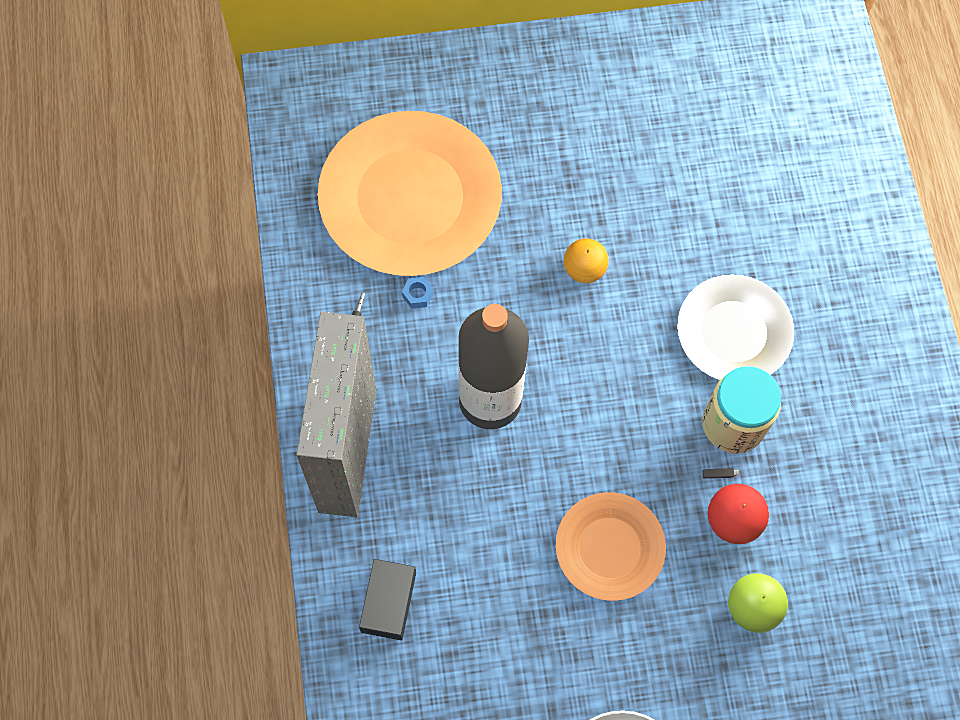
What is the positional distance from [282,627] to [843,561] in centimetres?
122.7

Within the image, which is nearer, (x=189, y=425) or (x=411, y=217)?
(x=411, y=217)

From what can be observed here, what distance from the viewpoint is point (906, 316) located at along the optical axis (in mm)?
2058

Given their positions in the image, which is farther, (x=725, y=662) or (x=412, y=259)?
(x=412, y=259)

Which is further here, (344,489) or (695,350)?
(695,350)

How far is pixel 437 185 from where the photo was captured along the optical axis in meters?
2.118

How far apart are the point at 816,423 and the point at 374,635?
67.4 cm

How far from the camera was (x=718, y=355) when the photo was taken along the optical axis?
2030 millimetres

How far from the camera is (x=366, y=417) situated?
1916 mm

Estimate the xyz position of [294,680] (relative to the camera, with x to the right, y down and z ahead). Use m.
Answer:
(-0.352, 0.608, 2.732)

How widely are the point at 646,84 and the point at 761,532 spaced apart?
0.717 meters

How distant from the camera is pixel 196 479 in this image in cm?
286.7

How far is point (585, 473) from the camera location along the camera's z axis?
1972mm

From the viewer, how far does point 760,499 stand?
74.61 inches

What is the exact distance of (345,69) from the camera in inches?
86.21

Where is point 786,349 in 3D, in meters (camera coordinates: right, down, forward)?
(0.430, -0.015, 2.022)

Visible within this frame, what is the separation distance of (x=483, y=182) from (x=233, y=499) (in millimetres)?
1040
